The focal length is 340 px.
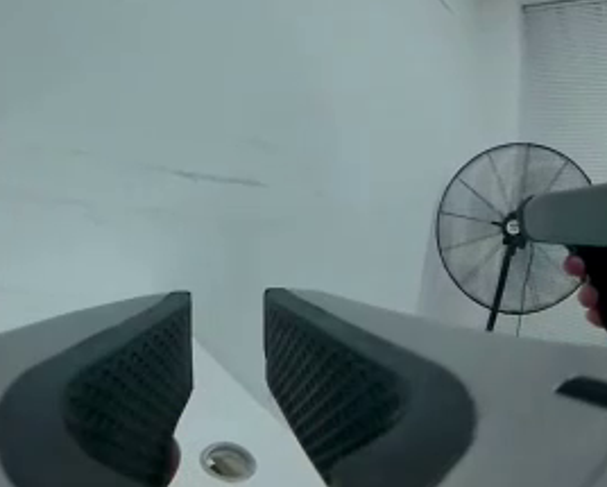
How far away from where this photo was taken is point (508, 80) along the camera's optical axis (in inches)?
74.06

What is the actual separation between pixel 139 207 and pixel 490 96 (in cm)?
215.7

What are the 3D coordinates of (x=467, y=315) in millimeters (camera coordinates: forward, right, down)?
(2137, 989, 467)

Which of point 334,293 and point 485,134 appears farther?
point 485,134

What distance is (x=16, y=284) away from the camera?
57.4cm

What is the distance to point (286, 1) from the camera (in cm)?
82.5

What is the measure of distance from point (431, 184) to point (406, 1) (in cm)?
89.0

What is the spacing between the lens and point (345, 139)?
115.8 centimetres

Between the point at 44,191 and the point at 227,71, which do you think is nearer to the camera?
the point at 44,191

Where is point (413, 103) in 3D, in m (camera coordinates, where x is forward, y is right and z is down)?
(1.442, 0.511, -0.593)

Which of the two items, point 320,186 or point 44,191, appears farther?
point 320,186

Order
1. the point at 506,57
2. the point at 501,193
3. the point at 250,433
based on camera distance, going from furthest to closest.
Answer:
the point at 506,57 > the point at 501,193 > the point at 250,433

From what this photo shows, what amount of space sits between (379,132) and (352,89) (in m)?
0.237

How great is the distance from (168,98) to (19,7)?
0.378m

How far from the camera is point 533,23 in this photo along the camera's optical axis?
1719mm

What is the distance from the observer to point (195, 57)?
691 mm

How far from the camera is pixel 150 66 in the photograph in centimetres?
62.2

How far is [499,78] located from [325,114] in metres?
1.565

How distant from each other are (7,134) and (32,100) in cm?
8.3

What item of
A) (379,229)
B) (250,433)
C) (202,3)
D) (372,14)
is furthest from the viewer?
(379,229)

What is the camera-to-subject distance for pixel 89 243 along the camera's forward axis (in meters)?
0.659

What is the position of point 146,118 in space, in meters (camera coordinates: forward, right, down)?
(0.657, -0.342, -0.261)

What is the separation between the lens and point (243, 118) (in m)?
0.840
